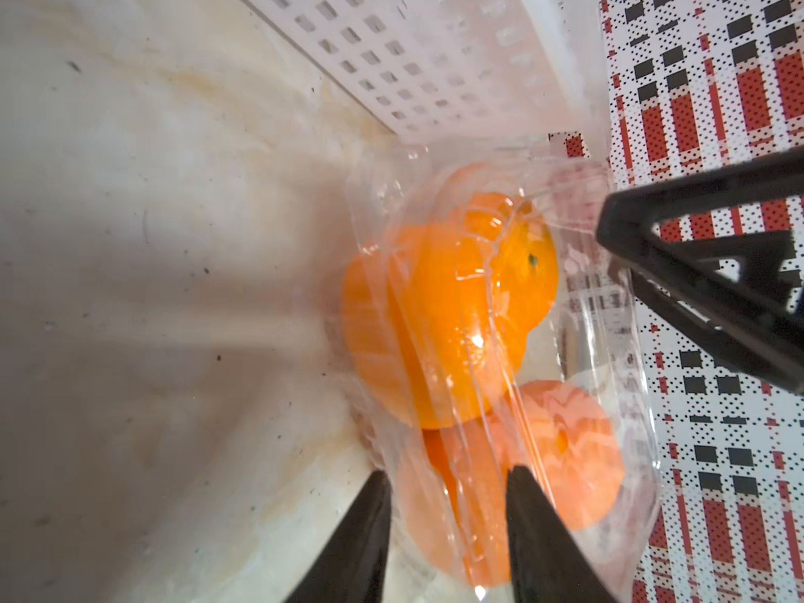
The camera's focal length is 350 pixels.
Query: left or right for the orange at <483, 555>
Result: Right
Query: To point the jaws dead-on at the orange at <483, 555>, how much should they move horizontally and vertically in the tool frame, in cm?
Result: Right: 1.3cm, then down: 4.3cm
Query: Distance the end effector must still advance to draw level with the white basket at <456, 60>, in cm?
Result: About 8.9cm
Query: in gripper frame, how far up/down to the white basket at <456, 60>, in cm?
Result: Up: 10.2cm
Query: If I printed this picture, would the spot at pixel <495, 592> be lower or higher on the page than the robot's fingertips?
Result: Lower
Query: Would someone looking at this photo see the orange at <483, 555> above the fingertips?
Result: No
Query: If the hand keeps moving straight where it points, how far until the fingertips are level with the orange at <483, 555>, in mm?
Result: About 7mm
